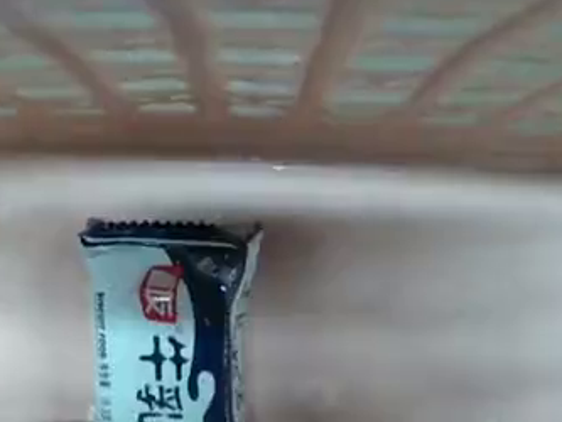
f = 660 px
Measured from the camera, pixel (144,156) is 18.2 cm away.
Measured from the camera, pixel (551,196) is 18.7 cm away.
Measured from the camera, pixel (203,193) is 18.4 cm away.
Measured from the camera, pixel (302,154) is 18.3 cm away.
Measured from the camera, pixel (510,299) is 19.0 cm away.
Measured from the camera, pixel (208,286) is 16.7 cm away.
